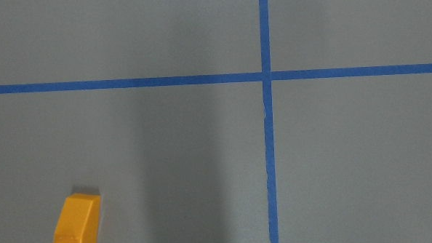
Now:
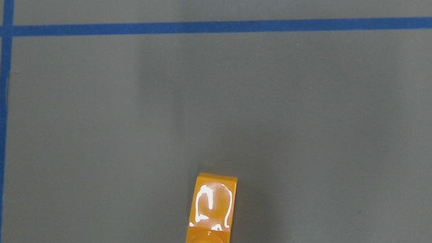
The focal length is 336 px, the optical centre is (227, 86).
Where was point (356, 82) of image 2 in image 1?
[182, 123]
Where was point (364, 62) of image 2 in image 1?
[187, 109]
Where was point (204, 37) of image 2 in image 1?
[73, 94]
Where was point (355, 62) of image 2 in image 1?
[181, 109]
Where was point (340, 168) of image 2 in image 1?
[172, 186]
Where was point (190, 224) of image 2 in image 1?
[56, 231]
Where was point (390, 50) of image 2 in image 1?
[206, 99]
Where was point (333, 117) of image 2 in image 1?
[166, 149]
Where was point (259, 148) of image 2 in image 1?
[115, 173]
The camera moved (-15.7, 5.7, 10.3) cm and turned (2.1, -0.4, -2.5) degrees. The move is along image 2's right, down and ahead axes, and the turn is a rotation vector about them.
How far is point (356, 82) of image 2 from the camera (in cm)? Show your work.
Match in image 1: (182, 123)
Lens distortion: small
Without the rotation = (182, 123) rotated by (-2.1, 0.4, 2.5) degrees = (182, 134)
Shift in x = 182 - 356 = -174 px
Pixels from centre = 182 - 227 = -45 px
Depth = (focal length × move right - pixels from centre × move ahead) / shift = (336 × (-15.7) - (-45) × 10.3) / (-174) = (-5275.2 - (-463.5)) / (-174) = -4811.7 / (-174) = 27.7 cm
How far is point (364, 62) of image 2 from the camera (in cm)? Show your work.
Match in image 1: (187, 109)
Lens distortion: small
Without the rotation = (187, 109) rotated by (-2.1, 0.4, 2.5) degrees = (188, 120)
Shift in x = 188 - 364 = -176 px
Pixels from centre = 188 - 227 = -39 px
Depth = (focal length × move right - pixels from centre × move ahead) / shift = (336 × (-15.7) - (-39) × 10.3) / (-176) = (-5275.2 - (-401.7)) / (-176) = -4873.5 / (-176) = 27.7 cm
